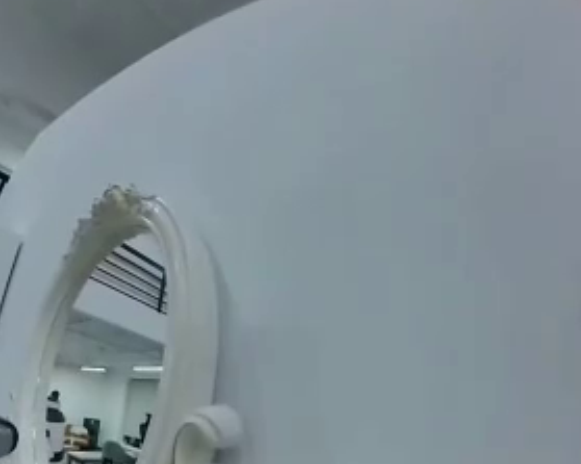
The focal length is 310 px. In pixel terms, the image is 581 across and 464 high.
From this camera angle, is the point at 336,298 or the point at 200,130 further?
the point at 200,130

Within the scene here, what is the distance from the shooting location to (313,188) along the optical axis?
459mm

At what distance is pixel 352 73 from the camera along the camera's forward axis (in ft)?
1.840

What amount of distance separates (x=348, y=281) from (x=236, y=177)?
0.930 ft

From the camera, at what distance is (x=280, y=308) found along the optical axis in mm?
377

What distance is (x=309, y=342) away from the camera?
0.337 meters

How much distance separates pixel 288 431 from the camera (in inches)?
11.29

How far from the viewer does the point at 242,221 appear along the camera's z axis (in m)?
0.485

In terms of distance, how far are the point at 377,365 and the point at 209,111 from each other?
2.140ft

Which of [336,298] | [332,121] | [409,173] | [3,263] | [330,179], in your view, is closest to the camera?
[336,298]

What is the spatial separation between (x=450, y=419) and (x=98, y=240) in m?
0.690

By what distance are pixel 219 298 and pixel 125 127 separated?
871 mm

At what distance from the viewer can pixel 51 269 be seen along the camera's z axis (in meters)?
0.823

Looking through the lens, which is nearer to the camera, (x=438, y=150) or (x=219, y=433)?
(x=219, y=433)

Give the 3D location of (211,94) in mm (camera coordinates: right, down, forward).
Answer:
(-174, -342, 779)

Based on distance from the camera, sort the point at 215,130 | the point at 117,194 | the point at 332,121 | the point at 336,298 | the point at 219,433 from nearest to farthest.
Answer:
the point at 219,433 < the point at 336,298 < the point at 332,121 < the point at 117,194 < the point at 215,130

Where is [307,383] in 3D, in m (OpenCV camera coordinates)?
(0.024, 0.156, 0.311)

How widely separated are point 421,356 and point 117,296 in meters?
0.547

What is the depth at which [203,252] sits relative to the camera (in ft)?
1.463

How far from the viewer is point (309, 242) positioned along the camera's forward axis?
41.2cm

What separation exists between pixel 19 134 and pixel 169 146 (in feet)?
15.987

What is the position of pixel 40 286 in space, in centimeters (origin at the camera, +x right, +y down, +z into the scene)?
(-81.1, 12.5, 82.2)

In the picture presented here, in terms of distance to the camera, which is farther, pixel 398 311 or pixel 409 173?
pixel 409 173
